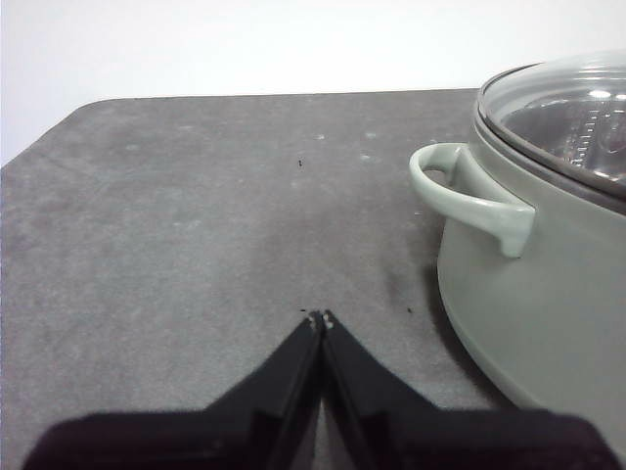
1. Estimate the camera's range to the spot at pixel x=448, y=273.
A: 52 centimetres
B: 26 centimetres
B
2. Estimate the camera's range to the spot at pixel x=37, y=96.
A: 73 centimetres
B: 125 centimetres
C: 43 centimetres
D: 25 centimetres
A
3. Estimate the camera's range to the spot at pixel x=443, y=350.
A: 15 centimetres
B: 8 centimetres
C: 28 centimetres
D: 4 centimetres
C
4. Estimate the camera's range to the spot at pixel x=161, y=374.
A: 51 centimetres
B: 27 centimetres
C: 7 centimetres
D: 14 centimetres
B
